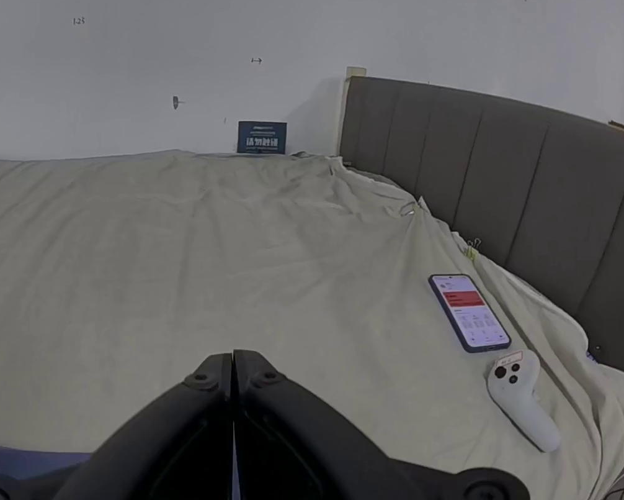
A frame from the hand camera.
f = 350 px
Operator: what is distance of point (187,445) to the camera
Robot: approx. 0.068 m
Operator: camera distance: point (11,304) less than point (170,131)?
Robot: yes
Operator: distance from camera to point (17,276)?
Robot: approx. 0.391 m
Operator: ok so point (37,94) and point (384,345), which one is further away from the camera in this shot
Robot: point (37,94)
